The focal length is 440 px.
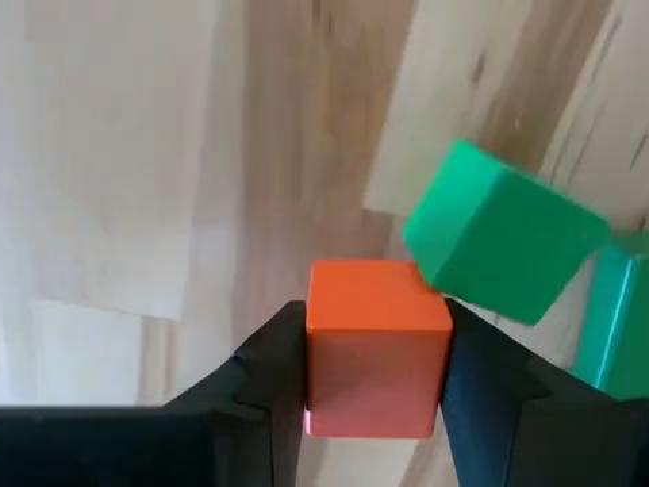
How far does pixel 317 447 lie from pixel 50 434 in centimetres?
14.3

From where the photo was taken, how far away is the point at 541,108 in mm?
113

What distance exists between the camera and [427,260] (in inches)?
3.92

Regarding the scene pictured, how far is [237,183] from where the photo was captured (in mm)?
120

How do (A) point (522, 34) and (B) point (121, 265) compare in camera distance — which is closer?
(A) point (522, 34)

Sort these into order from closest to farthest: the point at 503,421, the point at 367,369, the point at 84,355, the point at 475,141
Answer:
the point at 503,421
the point at 367,369
the point at 475,141
the point at 84,355

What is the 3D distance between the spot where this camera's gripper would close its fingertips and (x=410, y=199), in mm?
37

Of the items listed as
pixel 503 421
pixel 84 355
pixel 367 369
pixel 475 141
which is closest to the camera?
pixel 503 421

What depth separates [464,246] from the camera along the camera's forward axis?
9.3 cm

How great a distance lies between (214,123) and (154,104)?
0.050ft

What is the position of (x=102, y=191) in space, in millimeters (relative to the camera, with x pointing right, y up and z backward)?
(-61, 14, -120)

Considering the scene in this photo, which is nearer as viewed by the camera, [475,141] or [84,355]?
[475,141]

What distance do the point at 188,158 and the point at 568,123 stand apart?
101 mm

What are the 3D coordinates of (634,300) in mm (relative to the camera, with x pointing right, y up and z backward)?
(86, -16, -119)

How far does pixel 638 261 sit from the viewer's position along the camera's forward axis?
4.49 inches

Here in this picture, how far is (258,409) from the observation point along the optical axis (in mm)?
60

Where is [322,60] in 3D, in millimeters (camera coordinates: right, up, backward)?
(0, 45, -107)

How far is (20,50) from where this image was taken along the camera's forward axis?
4.12 inches

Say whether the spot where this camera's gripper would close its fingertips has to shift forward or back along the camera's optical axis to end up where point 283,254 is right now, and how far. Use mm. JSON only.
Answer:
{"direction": "forward", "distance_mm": 20}

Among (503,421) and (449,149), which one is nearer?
(503,421)

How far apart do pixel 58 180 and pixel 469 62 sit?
0.366 feet

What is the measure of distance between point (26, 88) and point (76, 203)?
30mm

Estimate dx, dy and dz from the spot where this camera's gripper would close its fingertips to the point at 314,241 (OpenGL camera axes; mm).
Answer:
(-14, 21, -18)

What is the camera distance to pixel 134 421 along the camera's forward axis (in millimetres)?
35

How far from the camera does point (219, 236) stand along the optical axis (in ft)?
0.414

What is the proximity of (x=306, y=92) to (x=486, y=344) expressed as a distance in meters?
0.073

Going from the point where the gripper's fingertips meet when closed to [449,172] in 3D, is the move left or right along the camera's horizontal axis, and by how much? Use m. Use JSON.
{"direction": "right", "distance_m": 0.019}
